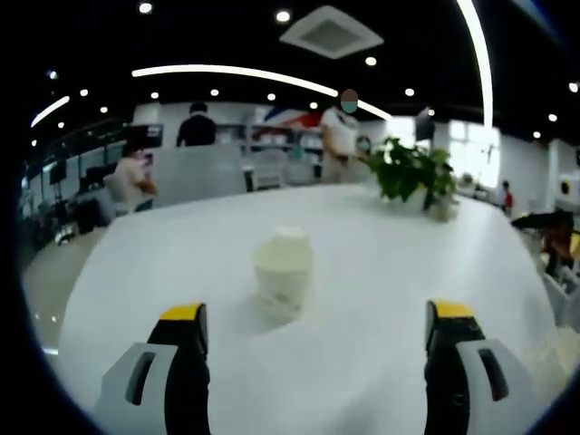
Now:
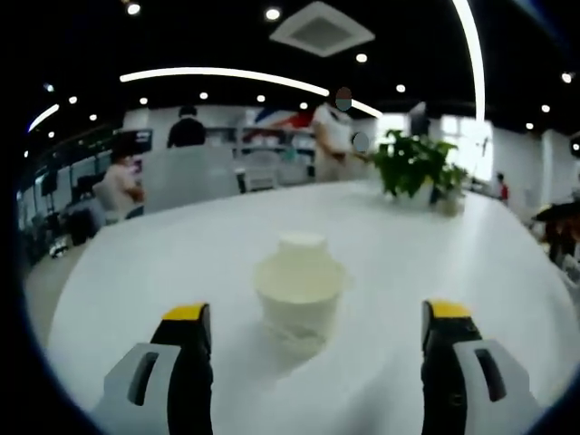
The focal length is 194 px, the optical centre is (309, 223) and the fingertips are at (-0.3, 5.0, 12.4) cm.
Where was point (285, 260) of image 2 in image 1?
[277, 248]
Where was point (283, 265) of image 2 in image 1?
[275, 253]
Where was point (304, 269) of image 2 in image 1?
[293, 255]
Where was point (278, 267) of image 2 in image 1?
[271, 254]
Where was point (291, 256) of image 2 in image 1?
[285, 246]
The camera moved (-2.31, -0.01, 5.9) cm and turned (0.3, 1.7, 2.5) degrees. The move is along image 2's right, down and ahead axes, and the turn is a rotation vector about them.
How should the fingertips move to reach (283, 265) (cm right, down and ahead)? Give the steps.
Same point in image 1: (275, 253)
Lens distortion: small
Corrected for the turn = (275, 253) rotated by (-0.3, -1.7, -2.5) degrees = (270, 256)
Disparity in x = 270 - 283 = -13 px
Pixels from centre = 270 - 309 = -39 px
Depth = (focal length * move right - pixels from centre * move ahead) / disparity = (194 * (-2.31) - (-39) * 5.9) / (-13) = (-448.14 - (-230.1)) / (-13) = -218.04 / (-13) = 16.8 cm
Right of the camera: about -2.3 cm
Down from the camera: about 3.8 cm
Offset = (right, down, depth) - fingertips = (-2.3, 3.8, 16.8) - (-0.3, 5.0, 12.4) = (-2.0, -1.2, 4.4) cm
Would closing now pinch that exact spot? no
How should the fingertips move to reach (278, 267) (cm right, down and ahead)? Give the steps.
Same point in image 1: (271, 254)
Lens distortion: small
Corrected for the turn = (271, 254) rotated by (-0.3, -1.7, -2.5) degrees = (266, 257)
Disparity in x = 266 - 278 = -12 px
Pixels from centre = 266 - 309 = -43 px
Depth = (focal length * move right - pixels from centre * move ahead) / disparity = (194 * (-2.31) - (-43) * 5.9) / (-12) = (-448.14 - (-253.7)) / (-12) = -194.44 / (-12) = 16.2 cm
Right of the camera = (x - centre x) * depth / focal length = (278 - 309) * 16.2 / 194 = -2.6 cm
Down from the camera = (y - centre y) * depth / focal length = (267 - 223) * 16.2 / 194 = 3.7 cm
Offset = (right, down, depth) - fingertips = (-2.6, 3.7, 16.2) - (-0.3, 5.0, 12.4) = (-2.3, -1.3, 3.8) cm
Would closing now pinch that exact spot? no
